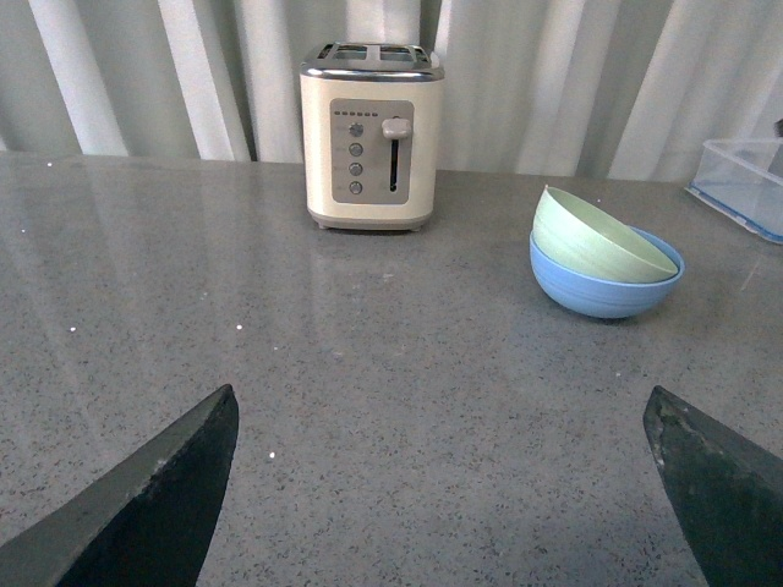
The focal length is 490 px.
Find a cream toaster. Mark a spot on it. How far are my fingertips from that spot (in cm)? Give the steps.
Where the fingertips would meet: at (434, 403), depth ~ 10.2 cm
Cream toaster: at (371, 94), depth ~ 48.4 cm
Forward = object depth - fingertip depth = 48.4 - 10.2 = 38.2 cm
Right of the fingertips ~ -2.9 cm
Down from the fingertips ~ -22.6 cm
Distance = sqrt(forward**2 + right**2 + down**2) = sqrt(38.2**2 + (-2.9)**2 + (-22.6)**2) = 44.5 cm
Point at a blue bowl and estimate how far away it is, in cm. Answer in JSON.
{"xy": [591, 296], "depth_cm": 41.2}
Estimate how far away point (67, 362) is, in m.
0.371
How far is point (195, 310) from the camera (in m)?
0.437
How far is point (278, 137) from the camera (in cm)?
76.1
